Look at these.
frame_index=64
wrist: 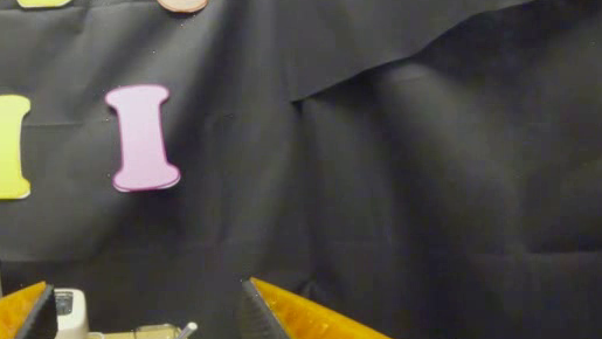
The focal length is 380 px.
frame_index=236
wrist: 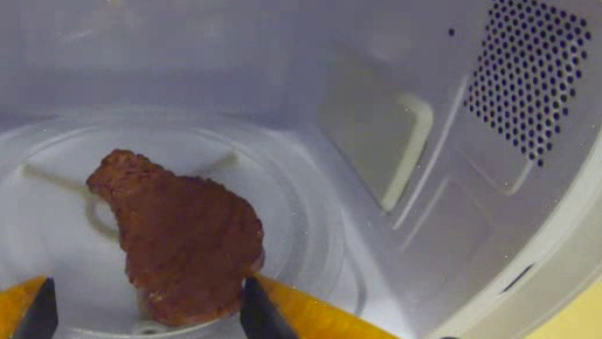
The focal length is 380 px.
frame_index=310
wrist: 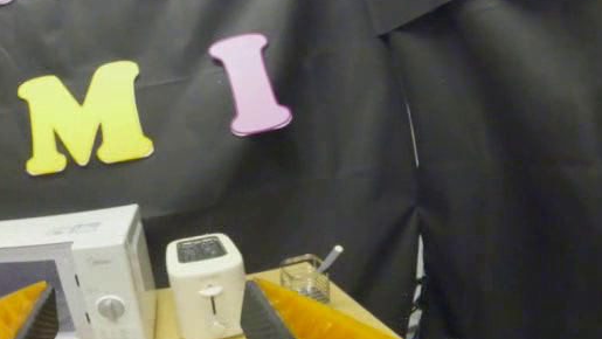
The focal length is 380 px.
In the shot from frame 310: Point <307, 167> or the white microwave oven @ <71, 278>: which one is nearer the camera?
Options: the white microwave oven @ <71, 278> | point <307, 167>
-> the white microwave oven @ <71, 278>
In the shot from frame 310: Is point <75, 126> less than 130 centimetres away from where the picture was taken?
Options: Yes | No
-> Yes
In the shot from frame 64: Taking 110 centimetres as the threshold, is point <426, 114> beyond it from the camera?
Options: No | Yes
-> No
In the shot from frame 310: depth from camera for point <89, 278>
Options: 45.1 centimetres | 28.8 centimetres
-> 45.1 centimetres
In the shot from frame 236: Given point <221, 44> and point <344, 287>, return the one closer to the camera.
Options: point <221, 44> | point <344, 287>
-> point <344, 287>
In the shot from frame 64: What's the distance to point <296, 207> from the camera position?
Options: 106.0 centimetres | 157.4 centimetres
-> 106.0 centimetres
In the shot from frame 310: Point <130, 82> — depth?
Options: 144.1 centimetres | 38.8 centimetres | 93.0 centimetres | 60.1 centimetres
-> 93.0 centimetres
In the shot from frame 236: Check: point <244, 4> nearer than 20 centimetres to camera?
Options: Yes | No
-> No
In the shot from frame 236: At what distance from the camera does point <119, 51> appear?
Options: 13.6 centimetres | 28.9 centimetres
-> 28.9 centimetres
